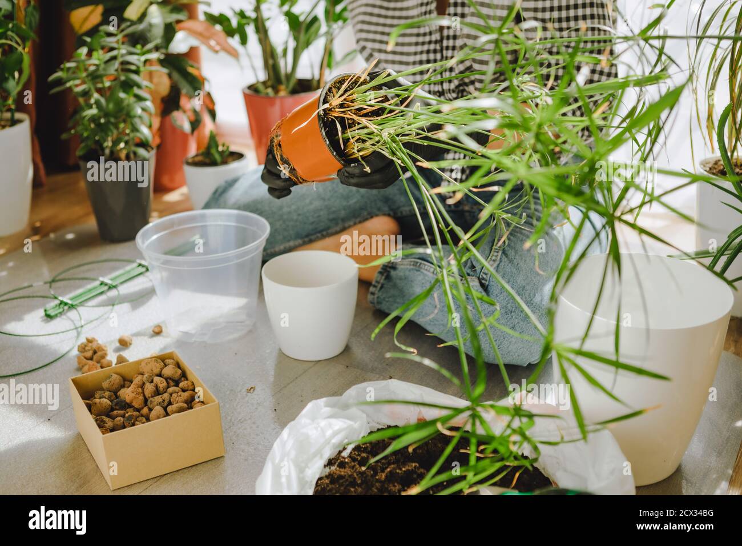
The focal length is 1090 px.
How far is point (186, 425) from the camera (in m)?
1.250
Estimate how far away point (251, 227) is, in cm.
160.6
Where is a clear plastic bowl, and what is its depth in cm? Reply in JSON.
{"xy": [205, 271], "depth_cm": 147.6}
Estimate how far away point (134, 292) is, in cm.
169.2
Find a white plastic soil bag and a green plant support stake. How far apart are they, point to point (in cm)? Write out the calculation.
White plastic soil bag: at (362, 420), depth ~ 121.3 cm
Green plant support stake: at (111, 282), depth ~ 170.7 cm
Difference in the image plane ~ 42.4 cm
Depth difference = 170.7 - 121.3 = 49.4 cm
Straight-line distance = sqrt(difference in the image plane**2 + depth difference**2) = sqrt(42.4**2 + 49.4**2) = 65.1 cm
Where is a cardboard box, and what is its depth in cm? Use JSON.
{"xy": [150, 435], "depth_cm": 123.4}
